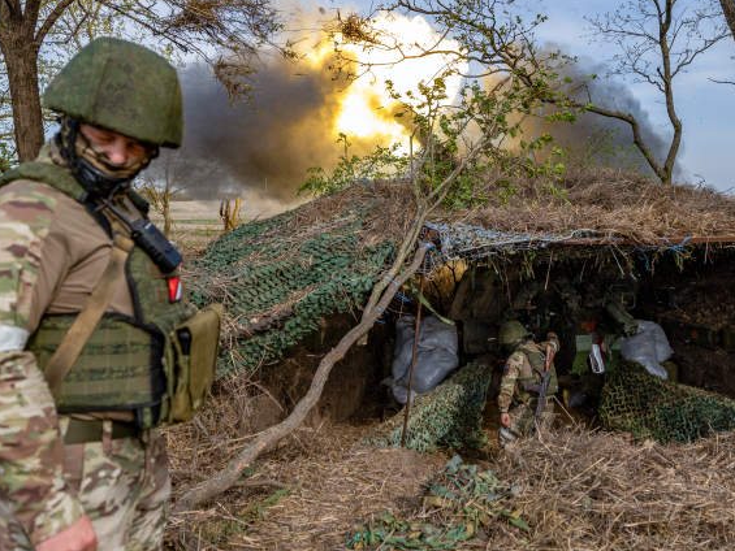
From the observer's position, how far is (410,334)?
9151 millimetres

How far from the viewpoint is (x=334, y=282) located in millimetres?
6015

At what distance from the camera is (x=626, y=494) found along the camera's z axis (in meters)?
4.47

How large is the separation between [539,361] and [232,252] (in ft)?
12.3

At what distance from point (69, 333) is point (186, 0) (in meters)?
6.12

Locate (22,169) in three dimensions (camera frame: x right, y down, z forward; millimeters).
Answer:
(-993, -306, 1834)

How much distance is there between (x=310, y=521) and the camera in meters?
4.57

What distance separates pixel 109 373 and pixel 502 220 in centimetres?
533

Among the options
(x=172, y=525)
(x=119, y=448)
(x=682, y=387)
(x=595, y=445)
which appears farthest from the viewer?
(x=682, y=387)

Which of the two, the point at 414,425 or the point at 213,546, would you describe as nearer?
the point at 213,546

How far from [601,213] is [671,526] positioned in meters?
3.52

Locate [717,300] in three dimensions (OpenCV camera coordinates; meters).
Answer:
(4.87, 0.35, 9.01)

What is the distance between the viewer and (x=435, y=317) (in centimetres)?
913

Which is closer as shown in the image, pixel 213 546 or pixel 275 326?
pixel 213 546

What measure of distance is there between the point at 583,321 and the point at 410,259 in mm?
3420

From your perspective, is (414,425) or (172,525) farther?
(414,425)

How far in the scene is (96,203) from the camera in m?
1.96

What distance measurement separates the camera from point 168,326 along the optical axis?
205cm

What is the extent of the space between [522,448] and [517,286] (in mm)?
4291

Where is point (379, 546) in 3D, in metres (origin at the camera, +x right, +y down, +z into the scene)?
(0.07, 1.76, 4.22)

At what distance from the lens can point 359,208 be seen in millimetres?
7599

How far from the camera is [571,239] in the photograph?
6276 mm

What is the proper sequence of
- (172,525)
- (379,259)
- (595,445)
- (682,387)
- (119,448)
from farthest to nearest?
(682,387) → (379,259) → (595,445) → (172,525) → (119,448)
